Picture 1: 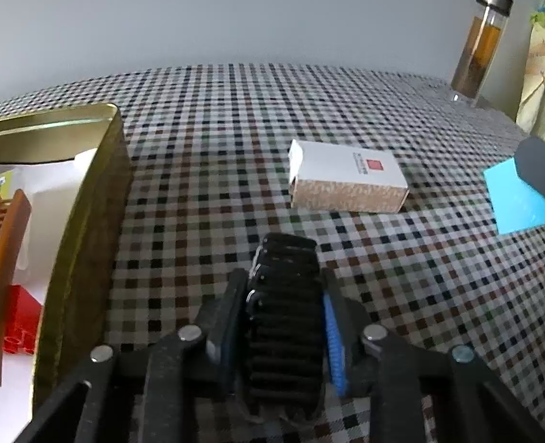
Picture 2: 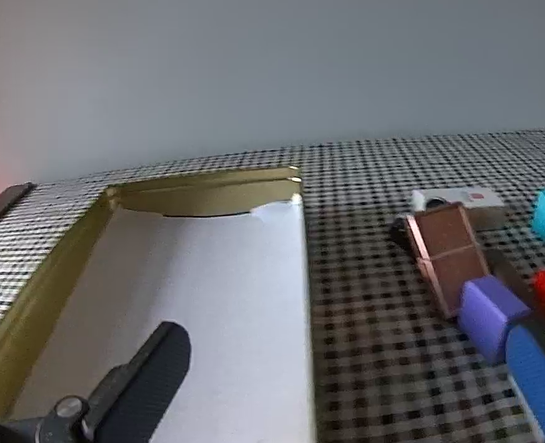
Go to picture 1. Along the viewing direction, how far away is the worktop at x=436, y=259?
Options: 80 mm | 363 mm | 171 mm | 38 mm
171 mm
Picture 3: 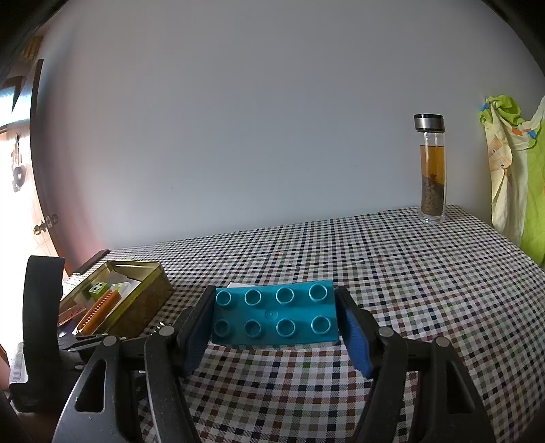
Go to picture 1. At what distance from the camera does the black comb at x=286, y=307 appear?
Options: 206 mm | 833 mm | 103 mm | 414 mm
103 mm
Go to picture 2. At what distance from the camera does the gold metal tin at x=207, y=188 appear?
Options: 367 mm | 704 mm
367 mm
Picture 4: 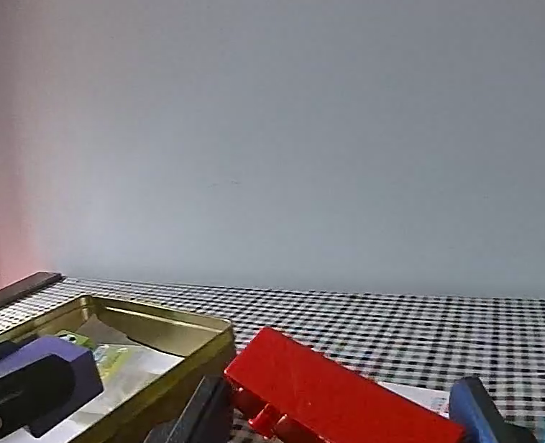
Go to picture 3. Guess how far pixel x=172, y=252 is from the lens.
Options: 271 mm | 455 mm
455 mm
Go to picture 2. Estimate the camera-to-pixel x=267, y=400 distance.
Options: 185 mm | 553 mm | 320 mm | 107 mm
185 mm
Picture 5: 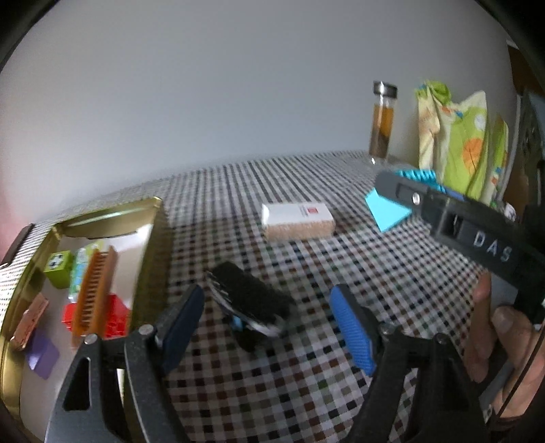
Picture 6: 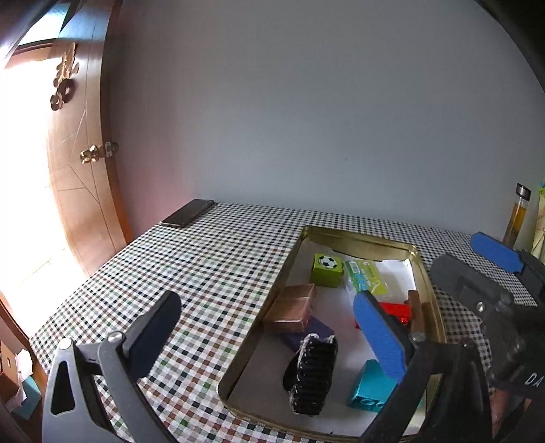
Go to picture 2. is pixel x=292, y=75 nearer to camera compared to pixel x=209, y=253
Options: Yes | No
No
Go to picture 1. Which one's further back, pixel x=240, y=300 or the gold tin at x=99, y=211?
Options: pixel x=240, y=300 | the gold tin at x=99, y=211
the gold tin at x=99, y=211
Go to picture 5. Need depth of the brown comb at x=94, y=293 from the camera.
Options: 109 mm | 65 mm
109 mm
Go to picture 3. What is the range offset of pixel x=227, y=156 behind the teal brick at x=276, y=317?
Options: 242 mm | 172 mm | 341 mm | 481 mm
341 mm
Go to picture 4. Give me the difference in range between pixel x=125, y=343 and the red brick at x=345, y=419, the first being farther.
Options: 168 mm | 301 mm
301 mm
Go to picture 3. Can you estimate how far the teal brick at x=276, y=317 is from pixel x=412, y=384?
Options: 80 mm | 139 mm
139 mm
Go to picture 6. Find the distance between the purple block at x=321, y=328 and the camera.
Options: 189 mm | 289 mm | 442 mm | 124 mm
189 mm
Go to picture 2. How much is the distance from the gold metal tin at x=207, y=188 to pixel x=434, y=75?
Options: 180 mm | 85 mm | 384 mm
384 mm
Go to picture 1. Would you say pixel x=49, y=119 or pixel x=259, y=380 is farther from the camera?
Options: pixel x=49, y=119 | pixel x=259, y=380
pixel x=49, y=119
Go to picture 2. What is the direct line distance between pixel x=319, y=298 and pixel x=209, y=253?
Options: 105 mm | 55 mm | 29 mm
105 mm
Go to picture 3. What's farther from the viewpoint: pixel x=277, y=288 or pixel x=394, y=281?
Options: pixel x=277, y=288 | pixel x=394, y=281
pixel x=394, y=281
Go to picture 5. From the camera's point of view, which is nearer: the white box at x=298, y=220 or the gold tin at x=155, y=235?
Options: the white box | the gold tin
the gold tin
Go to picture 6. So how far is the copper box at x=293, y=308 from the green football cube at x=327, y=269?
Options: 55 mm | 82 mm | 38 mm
82 mm
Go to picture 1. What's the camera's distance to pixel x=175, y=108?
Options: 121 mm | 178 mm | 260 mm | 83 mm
260 mm
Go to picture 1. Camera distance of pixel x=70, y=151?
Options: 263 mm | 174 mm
174 mm
